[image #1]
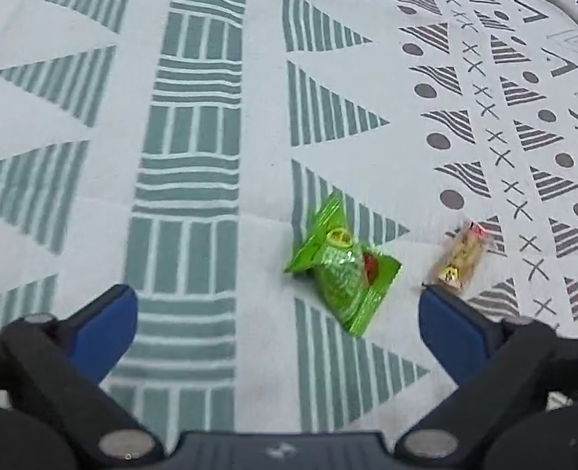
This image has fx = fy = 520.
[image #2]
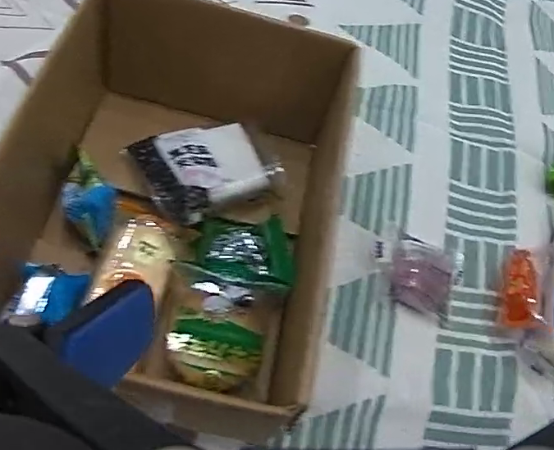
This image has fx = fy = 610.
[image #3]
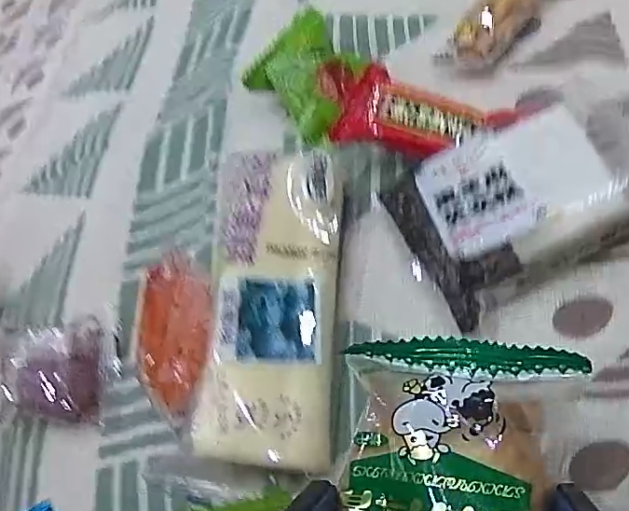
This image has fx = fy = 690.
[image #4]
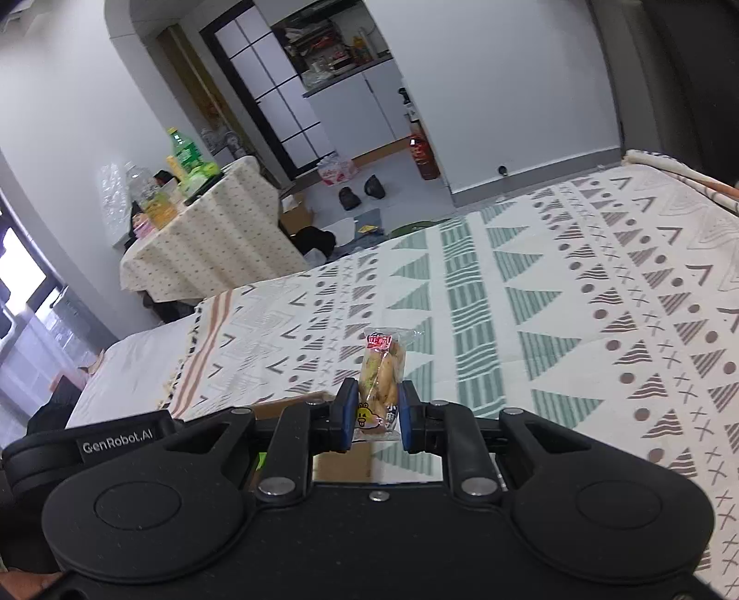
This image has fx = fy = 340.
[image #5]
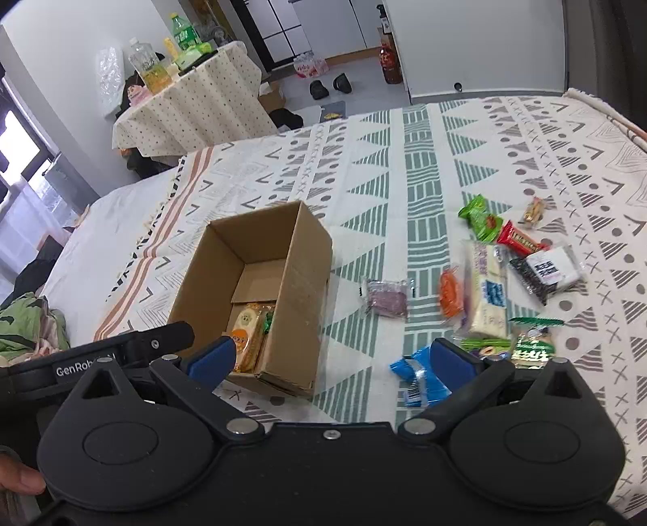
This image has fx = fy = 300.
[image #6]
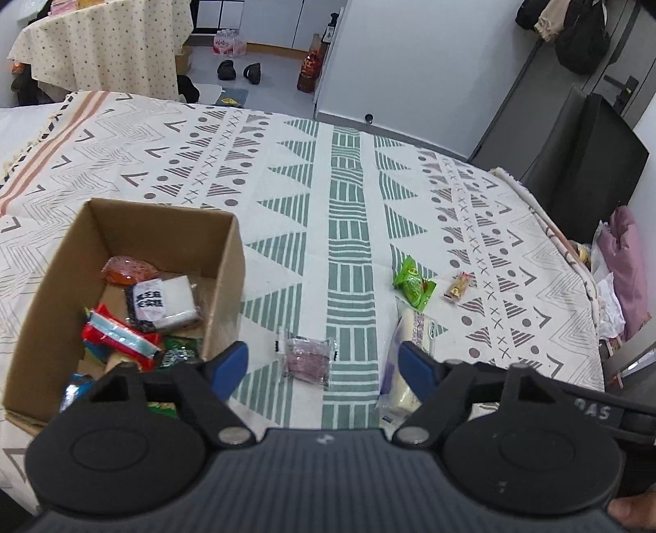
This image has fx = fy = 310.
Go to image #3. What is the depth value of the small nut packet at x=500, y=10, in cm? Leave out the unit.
26.0
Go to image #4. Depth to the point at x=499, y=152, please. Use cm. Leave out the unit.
140.3
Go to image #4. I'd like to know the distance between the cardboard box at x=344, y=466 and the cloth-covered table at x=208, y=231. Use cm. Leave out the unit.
80.8
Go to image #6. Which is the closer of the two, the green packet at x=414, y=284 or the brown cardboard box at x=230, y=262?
brown cardboard box
